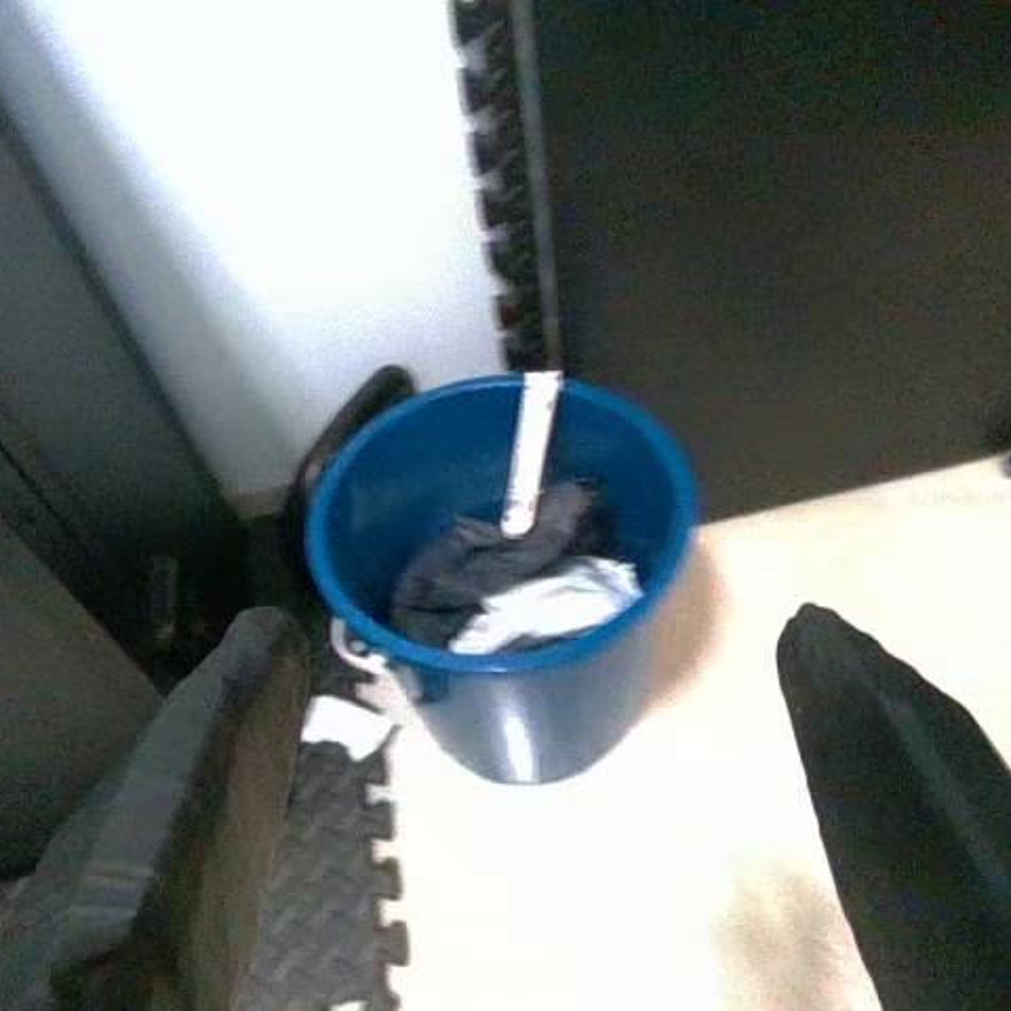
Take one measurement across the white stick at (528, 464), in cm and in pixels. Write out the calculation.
Physical size ≈ 15.2 cm
Edge pixels: (516, 535), (544, 371)
Apparent size = sqrt((544 - 516)^2 + (535 - 371)^2) = 166 px
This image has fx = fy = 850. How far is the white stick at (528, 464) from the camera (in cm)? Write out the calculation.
Distance = focal length * physical size / apparent size = 850 * 15.2 / 166 = 77.8 cm
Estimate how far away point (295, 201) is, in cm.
79.8
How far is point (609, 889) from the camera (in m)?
0.74
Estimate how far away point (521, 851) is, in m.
0.78
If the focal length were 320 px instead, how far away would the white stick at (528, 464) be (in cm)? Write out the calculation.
Distance = focal length * physical size / apparent size = 320 * 15.2 / 166 = 29.3 cm
